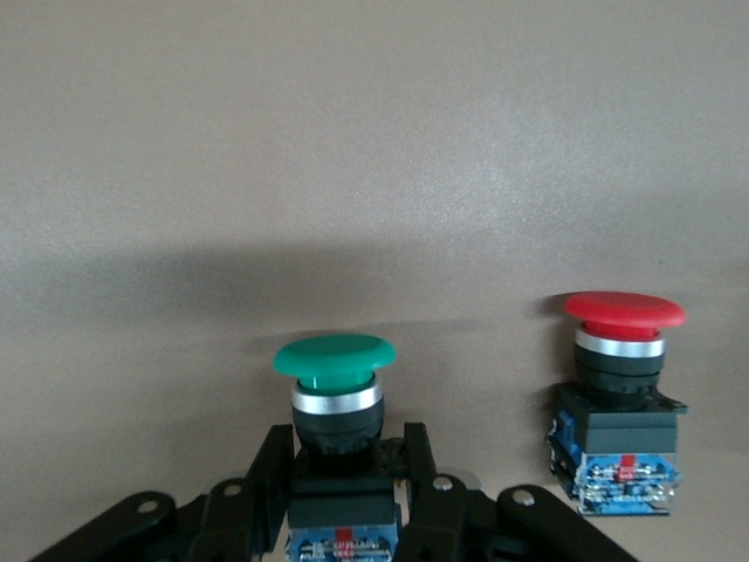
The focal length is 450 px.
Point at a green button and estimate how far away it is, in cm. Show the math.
Location: (336, 363)
Opposite edges: (273, 362), (392, 362)
Size in pixels = 392 - 273 = 119 px
Physical size ≈ 3.8 cm
Depth = focal length × physical size / size in pixels = 450 × 3.8 / 119 = 14.4 cm
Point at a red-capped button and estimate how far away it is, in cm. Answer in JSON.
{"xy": [622, 386], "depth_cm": 15.7}
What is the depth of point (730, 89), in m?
0.17
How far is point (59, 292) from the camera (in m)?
0.17
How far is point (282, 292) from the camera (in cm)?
17.5
